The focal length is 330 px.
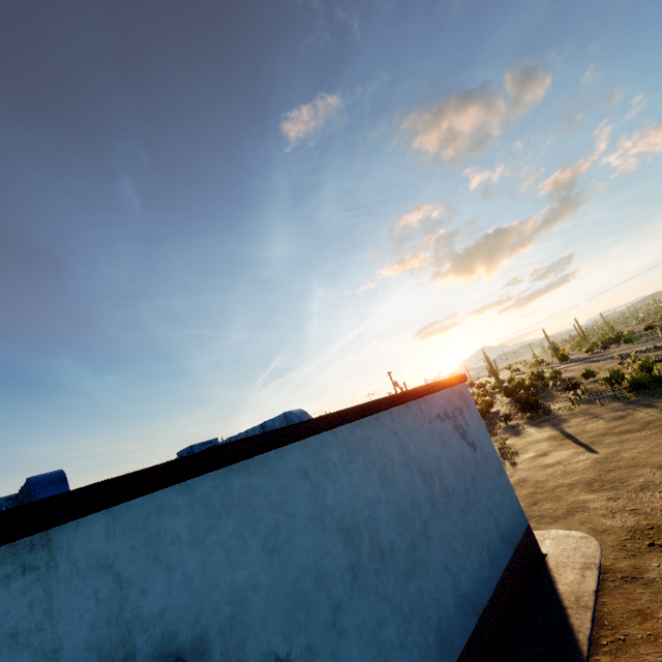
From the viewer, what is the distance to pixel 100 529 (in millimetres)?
3125

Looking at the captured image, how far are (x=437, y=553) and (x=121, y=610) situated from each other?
5.14 meters

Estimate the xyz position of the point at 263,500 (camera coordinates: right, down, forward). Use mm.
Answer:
(-880, 2195, 4297)

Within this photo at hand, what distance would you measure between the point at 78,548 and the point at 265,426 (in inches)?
251

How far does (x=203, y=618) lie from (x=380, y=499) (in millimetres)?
3160

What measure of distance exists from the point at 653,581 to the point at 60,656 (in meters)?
9.78

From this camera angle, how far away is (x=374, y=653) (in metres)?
4.43

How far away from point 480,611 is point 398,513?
2599 mm

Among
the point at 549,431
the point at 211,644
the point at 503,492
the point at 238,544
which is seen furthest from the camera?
the point at 549,431

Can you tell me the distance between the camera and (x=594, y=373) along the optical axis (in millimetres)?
37219

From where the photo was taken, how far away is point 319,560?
446 cm

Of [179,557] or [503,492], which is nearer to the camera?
[179,557]

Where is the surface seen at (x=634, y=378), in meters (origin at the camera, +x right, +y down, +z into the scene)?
(21.67, 3.36, 23.62)

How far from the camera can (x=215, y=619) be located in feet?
11.2

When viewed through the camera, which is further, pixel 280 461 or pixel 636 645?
pixel 636 645

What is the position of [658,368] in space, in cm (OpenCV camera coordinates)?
(2225, 257, 2250)

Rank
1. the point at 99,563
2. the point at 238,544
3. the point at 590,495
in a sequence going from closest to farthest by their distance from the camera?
1. the point at 99,563
2. the point at 238,544
3. the point at 590,495

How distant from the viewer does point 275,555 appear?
4.10m

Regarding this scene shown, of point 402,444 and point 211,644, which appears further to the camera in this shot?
point 402,444

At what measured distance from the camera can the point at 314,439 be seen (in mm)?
5285

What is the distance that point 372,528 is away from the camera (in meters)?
5.31

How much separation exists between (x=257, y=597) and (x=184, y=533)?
45.1 inches

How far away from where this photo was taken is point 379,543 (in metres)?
5.26
